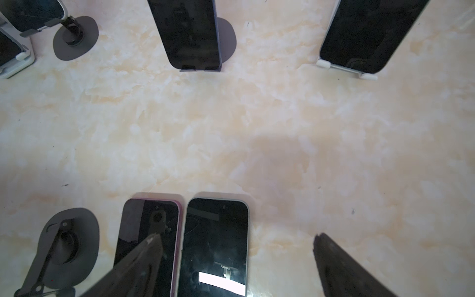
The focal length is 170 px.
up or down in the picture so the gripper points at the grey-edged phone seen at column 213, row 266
Down
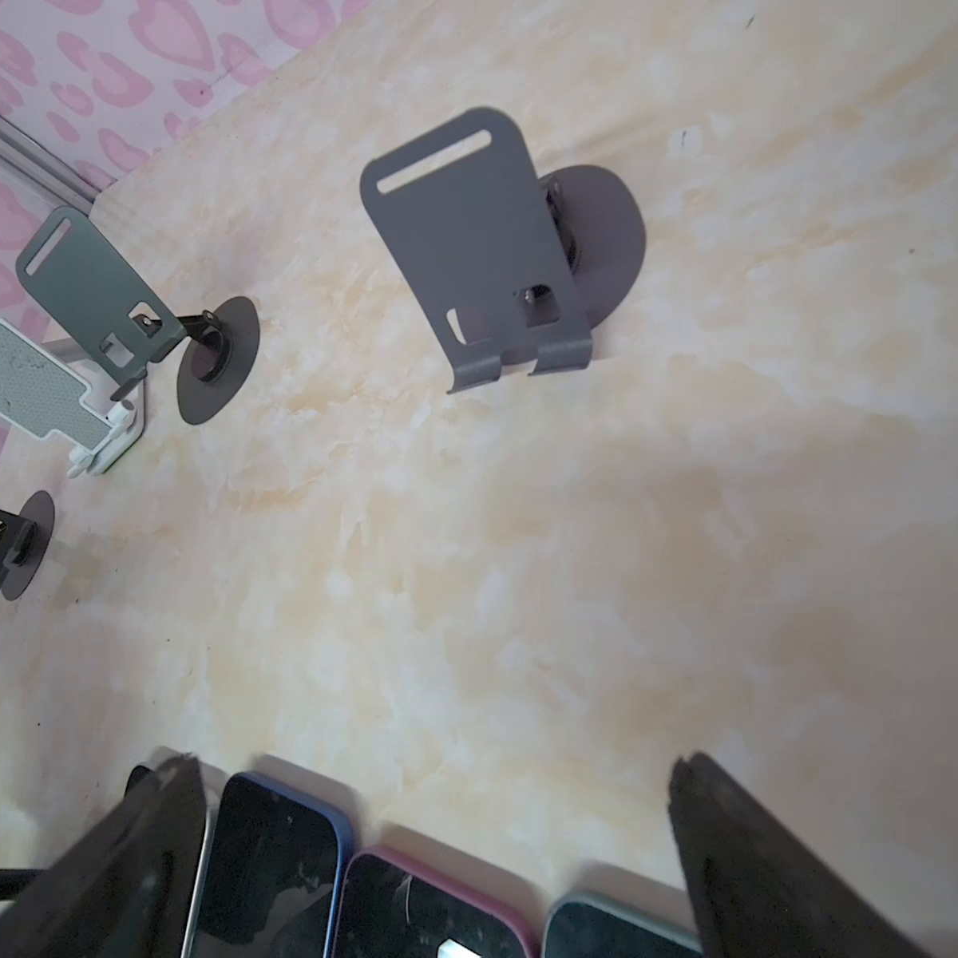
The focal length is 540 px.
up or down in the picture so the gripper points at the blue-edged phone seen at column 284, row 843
Down
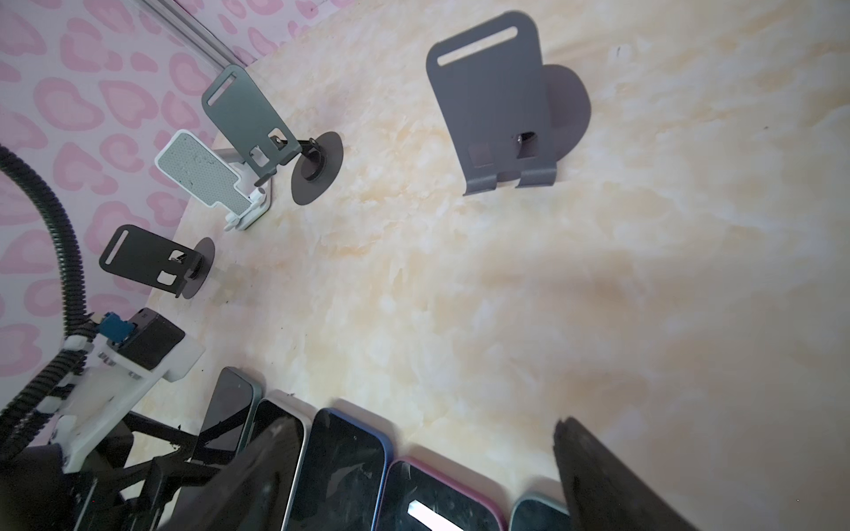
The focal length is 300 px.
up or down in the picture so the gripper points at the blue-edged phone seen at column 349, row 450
Down
